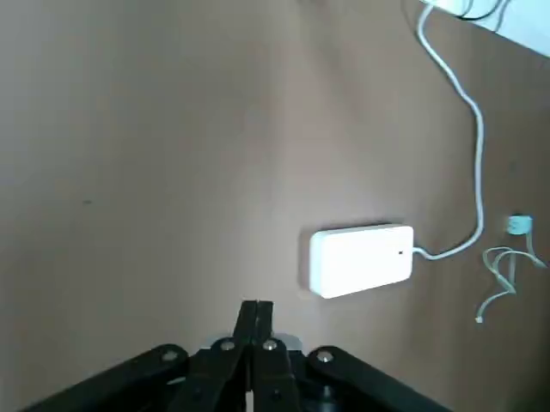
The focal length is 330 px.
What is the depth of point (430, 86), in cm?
56.6
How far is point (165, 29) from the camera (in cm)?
33.0
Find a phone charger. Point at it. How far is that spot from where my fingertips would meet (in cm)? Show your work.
Where the fingertips would meet: pixel (258, 318), depth: about 15.6 cm
Phone charger: pixel (354, 259), depth: about 46.4 cm
Forward = object depth - fingertip depth = 46.4 - 15.6 = 30.8 cm
Right of the fingertips: about 11.7 cm
Down from the fingertips: about 1.7 cm
Distance = sqrt(forward^2 + right^2 + down^2) = sqrt(30.8^2 + 11.7^2 + 1.7^2) = 33.0 cm
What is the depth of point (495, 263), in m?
0.754
